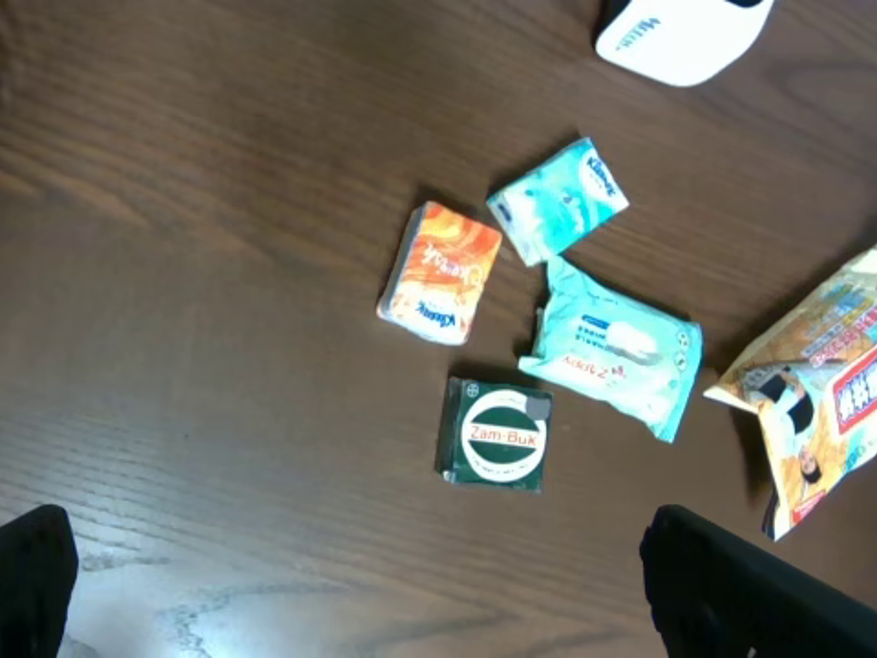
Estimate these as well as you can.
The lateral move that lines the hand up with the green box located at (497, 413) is 3.4 in to the right.
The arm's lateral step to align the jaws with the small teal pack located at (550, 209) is 4.8 in to the right.
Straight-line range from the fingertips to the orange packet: 10.3 in.
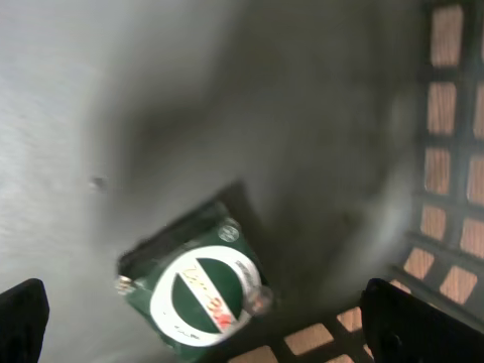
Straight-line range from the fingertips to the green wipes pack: 2.4 in.
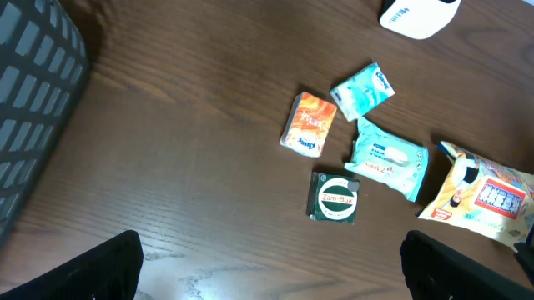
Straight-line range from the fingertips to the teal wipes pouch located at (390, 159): 12.7 in.
